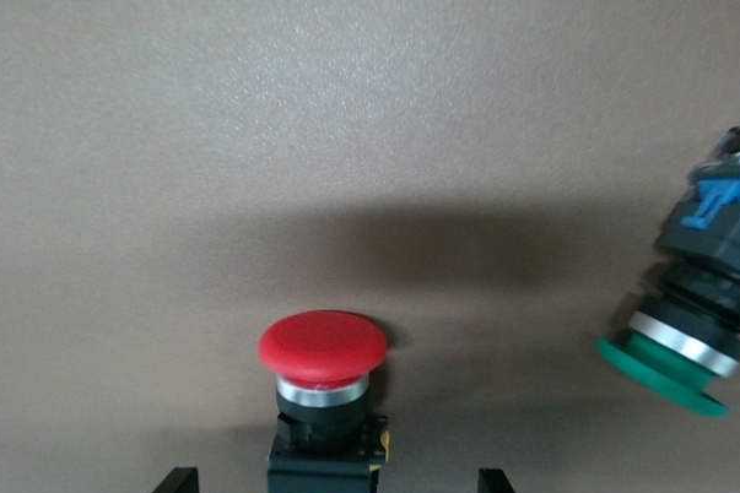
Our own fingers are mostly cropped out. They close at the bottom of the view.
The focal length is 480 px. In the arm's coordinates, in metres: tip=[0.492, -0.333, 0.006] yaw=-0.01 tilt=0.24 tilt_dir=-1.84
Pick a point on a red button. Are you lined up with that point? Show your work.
Red button: at (318, 348)
Spot straight below the gripper: (339, 479)
Offset right in the image ≈ -0.002 m
Offset up in the image ≈ 0.056 m
Image right, in the arm's axes = (cos(yaw), sin(yaw)) = (cos(-0.01), sin(-0.01)) = (1.000, -0.010)
Image up, in the arm's axes = (-sin(yaw), cos(yaw)) = (0.010, 1.000)
Move = offset right × image right + offset up × image up = -0.002 × (1.000, -0.010) + 0.056 × (0.010, 1.000) = (-0.001, 0.056) m
New position = tip + move = (0.492, -0.333) + (-0.001, 0.056) = (0.491, -0.277) m
Distance to move = √((-0.001)² + 0.056²) = 0.056 m
Lined up (within 0.02 m)? 0.056 ≥ 0.02, so no
